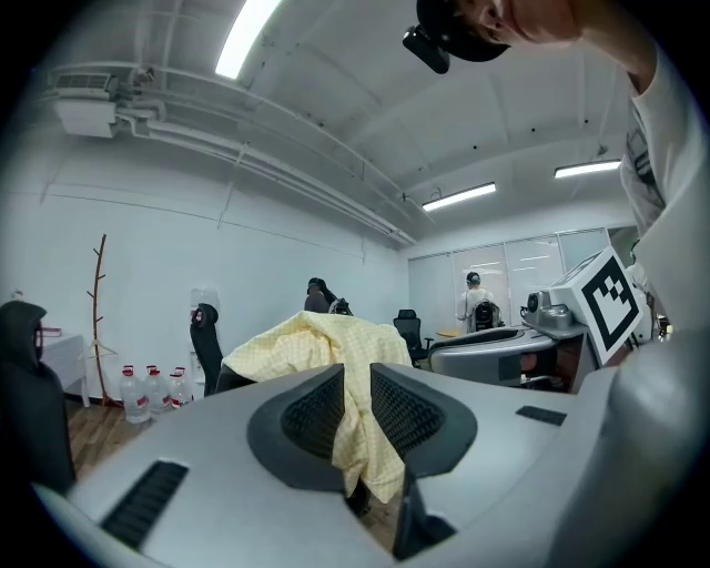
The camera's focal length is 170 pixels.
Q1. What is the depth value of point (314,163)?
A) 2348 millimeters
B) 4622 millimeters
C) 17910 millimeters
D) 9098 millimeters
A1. A

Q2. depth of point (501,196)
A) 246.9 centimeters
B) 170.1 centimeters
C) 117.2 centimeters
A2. A

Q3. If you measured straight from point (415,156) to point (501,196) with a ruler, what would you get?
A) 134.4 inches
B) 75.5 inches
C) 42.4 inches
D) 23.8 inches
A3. B

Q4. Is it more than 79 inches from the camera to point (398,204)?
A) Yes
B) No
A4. A

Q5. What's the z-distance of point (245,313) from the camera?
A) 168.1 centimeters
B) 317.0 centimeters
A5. A

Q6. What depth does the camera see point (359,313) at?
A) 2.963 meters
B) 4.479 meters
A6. A

